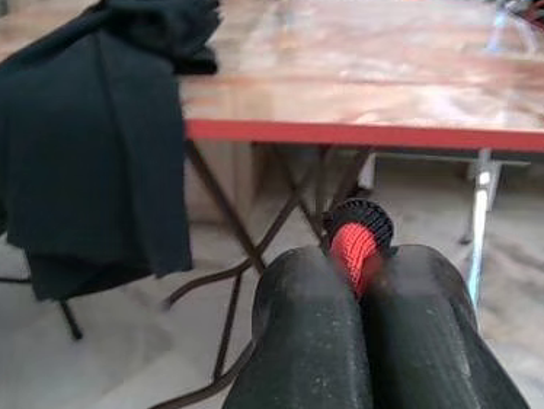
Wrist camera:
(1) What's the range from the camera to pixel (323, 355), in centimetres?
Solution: 6.4 cm
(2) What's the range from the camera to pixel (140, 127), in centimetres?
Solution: 53.0 cm
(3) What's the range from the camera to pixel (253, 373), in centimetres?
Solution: 6.6 cm
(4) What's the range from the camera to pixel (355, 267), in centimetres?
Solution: 8.9 cm
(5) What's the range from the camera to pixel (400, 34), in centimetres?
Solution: 88.4 cm
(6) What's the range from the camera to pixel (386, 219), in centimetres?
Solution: 10.7 cm
